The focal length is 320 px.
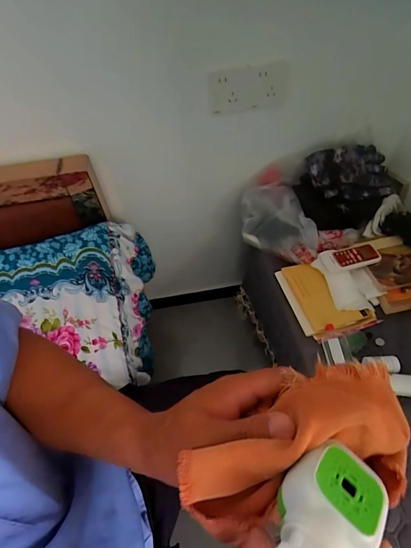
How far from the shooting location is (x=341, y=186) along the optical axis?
0.785 m

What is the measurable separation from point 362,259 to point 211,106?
48.8 cm

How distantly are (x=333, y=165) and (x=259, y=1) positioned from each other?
0.429 m

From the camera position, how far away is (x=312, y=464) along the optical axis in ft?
0.589

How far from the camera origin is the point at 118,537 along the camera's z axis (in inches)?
13.42

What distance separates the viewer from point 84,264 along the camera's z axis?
0.754m

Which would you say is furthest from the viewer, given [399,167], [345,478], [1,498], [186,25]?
[399,167]

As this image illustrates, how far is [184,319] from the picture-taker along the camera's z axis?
1403mm

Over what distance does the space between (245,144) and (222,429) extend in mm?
807

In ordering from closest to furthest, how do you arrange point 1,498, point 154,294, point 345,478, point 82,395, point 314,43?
point 345,478
point 1,498
point 82,395
point 314,43
point 154,294

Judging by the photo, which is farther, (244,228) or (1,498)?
(244,228)

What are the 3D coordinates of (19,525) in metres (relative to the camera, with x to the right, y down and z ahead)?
(-0.130, 0.175, 0.220)

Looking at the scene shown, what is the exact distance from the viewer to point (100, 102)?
1.663 feet

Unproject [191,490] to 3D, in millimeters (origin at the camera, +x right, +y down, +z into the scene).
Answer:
(-9, 134, 195)

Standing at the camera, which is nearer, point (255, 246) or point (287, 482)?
point (287, 482)

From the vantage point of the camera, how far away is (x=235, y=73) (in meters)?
0.626

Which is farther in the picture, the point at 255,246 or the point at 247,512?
the point at 255,246

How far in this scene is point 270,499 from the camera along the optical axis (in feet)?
0.632

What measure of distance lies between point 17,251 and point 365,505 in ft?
2.869

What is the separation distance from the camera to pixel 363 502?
0.170 meters

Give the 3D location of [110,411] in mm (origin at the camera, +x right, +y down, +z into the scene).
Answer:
(-81, 117, 270)

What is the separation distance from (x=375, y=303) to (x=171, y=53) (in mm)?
638

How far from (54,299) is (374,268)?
758mm
